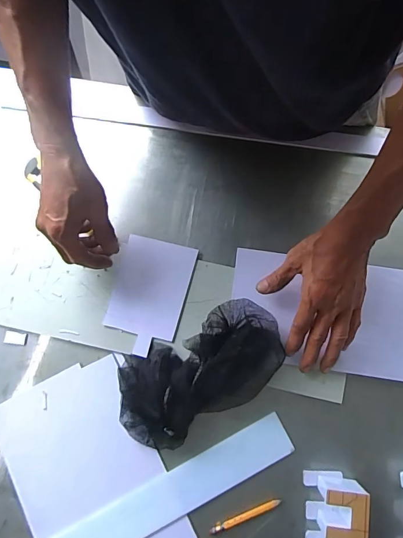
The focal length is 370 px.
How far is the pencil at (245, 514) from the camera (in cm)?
44.2
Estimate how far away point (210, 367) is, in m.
0.429
